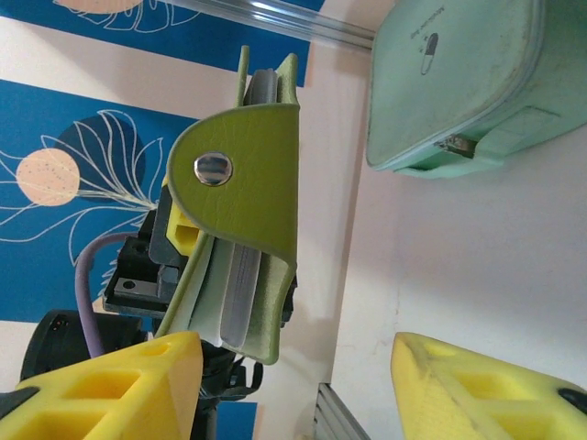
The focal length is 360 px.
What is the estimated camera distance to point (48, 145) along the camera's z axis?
0.632 m

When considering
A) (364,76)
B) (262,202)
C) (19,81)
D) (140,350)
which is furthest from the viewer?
(364,76)

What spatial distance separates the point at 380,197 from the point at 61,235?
0.565 meters

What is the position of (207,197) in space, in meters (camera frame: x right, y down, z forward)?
(-0.023, -0.006, 0.098)

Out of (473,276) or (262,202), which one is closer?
(262,202)

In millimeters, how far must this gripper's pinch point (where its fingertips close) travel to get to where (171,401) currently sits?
33

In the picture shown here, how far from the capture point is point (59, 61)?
634 mm

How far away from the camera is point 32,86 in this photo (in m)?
0.626

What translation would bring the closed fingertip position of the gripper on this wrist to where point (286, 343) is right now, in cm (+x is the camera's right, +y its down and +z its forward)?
(-1.2, 21.4, 62.9)

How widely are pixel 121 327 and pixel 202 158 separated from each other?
17.6 cm

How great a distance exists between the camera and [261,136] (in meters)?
0.104

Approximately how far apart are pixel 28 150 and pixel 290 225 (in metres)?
0.710

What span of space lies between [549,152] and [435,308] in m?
0.209

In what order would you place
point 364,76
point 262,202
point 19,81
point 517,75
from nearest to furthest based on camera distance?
point 262,202 → point 517,75 → point 19,81 → point 364,76

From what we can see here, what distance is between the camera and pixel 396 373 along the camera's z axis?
0.297ft

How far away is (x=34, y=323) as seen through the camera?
628mm

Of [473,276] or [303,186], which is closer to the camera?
[473,276]

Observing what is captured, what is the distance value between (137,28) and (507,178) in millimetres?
666

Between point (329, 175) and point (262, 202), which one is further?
point (329, 175)

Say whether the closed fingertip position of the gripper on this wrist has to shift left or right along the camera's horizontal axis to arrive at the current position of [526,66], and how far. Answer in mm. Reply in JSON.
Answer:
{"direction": "right", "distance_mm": 158}

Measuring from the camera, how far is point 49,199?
63.4 cm

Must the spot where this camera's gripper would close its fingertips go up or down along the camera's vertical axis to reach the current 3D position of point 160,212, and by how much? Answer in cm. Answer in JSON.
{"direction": "up", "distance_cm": 3.7}

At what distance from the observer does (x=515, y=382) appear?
67 mm

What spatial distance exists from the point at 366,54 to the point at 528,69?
584 mm

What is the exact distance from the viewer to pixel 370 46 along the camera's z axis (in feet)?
2.465

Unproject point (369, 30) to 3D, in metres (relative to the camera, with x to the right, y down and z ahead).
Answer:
(0.158, -0.387, 0.731)

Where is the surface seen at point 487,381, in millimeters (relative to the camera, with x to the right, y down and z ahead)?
(39, 33, 72)
